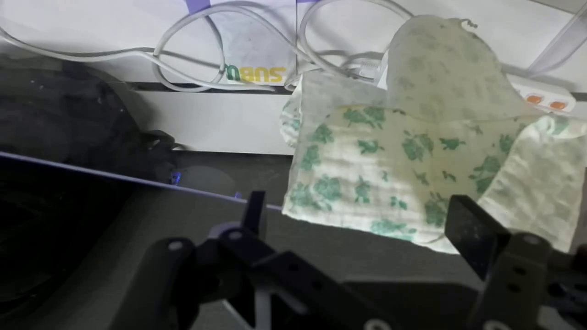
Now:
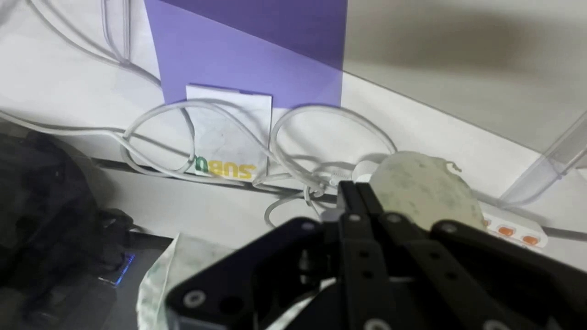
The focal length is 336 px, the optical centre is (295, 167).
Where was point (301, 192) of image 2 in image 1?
hidden
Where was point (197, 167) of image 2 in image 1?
[229, 77]
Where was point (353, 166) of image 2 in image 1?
[381, 54]
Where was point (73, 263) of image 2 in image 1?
[131, 182]
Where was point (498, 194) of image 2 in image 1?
[527, 64]
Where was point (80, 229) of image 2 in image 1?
[130, 151]
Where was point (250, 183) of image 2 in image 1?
[281, 86]
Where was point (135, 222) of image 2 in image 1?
[176, 141]
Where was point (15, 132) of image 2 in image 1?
[49, 65]
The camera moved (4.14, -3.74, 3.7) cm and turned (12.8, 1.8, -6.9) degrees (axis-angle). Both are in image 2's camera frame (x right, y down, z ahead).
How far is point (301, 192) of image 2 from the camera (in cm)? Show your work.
In image 1: hidden, so can't triangulate
Depth by eye ≈ 56.5 cm
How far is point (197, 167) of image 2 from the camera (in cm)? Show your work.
In image 1: (229, 77)
Lens distortion: small
With the camera's turn undone = (229, 77) rotated by (-12.8, -1.8, 6.9) degrees = (227, 146)
Shift in x = 227 − 197 = 30 px
Pixels from centre = 227 − 295 = -68 px
Depth = (focal length × move right − pixels from centre × move ahead) ÷ shift = (336 × 4.14 − (-68) × 3.7) ÷ 30 = (1391.04 − (-251.6)) ÷ 30 = 1642.64 ÷ 30 = 54.8 cm
